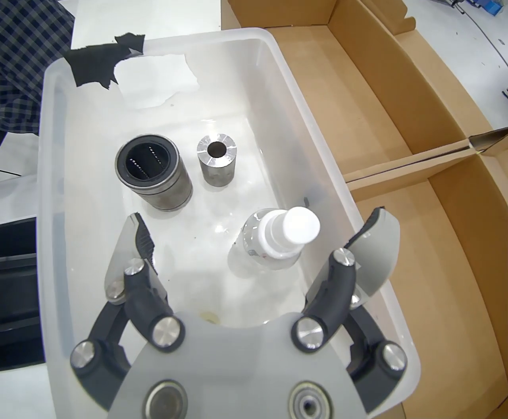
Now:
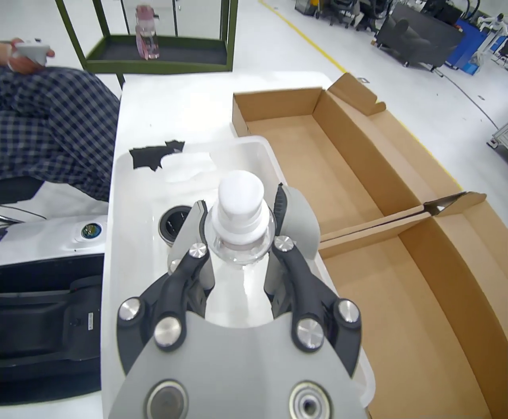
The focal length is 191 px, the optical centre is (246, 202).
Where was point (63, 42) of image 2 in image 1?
out of view
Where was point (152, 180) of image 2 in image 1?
[111, 106]
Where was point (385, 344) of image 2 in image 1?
[406, 301]
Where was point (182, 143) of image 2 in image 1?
[141, 37]
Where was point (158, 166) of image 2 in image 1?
[112, 81]
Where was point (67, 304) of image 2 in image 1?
hidden
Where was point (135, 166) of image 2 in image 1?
[78, 82]
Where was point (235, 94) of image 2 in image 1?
out of view
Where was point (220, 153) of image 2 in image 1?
[202, 58]
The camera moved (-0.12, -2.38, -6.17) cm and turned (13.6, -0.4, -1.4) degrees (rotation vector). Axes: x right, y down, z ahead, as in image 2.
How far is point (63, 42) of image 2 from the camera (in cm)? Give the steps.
Same point in image 1: out of view, so can't triangulate
Estimated depth ~ 185.9 cm
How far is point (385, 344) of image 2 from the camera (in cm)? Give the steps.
Same point in image 1: (406, 301)
Lens distortion: too large to triangulate
Estimated depth ~ 22.8 cm
